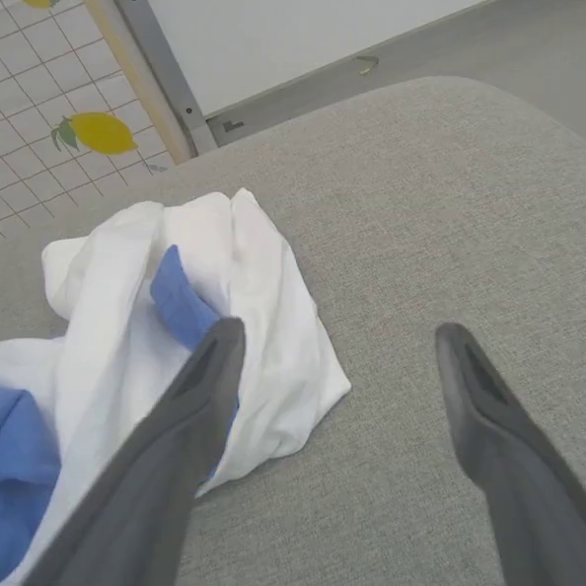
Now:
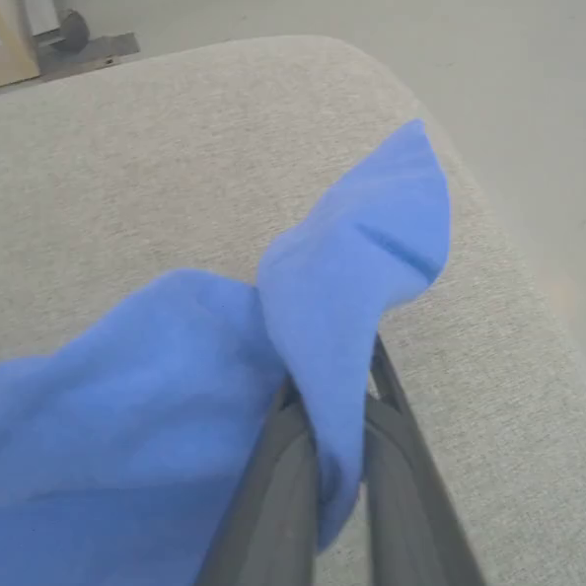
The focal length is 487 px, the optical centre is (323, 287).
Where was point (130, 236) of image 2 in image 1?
[309, 198]
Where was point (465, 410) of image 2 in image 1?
out of view
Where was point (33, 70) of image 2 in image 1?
hidden
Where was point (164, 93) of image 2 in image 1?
[320, 126]
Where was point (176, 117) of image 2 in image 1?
[330, 136]
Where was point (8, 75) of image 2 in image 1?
hidden
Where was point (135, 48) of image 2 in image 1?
hidden
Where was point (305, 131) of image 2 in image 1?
[427, 127]
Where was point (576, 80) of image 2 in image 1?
out of view
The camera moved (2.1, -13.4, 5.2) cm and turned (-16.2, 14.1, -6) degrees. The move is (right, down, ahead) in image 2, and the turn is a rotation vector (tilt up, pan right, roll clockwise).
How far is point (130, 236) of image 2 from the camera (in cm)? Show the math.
Same point in image 1: (309, 198)
Lens distortion: small
Without the rotation = (309, 198) rotated by (16.2, -14.1, 6) degrees = (196, 28)
Shift in y = 28 - 236 = -208 px
Pixels from centre = 28 - 287 = -259 px
Depth = (focal length × move down - pixels from centre × move ahead) / shift = (487 × (-13.4) - (-259) × 5.2) / (-208) = (-6525.8 - (-1346.8)) / (-208) = -5179 / (-208) = 24.9 cm
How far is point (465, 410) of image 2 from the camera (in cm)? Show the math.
Same point in image 1: out of view, so can't triangulate
Estimated depth ≈ 23.2 cm
